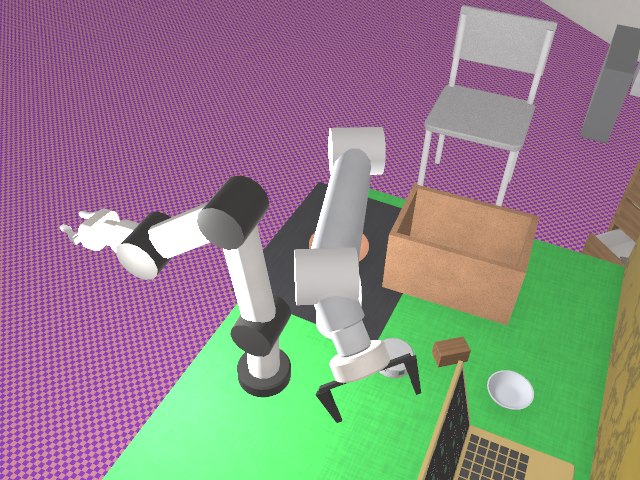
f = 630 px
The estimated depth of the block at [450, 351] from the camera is 1.3 metres.
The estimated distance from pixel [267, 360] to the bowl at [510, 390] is 0.5 metres.
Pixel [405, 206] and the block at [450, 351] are 0.4 metres apart.
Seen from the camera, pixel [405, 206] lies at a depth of 1.5 metres.
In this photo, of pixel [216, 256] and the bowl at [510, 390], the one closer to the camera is the bowl at [510, 390].
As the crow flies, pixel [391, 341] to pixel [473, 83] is 3.1 metres.
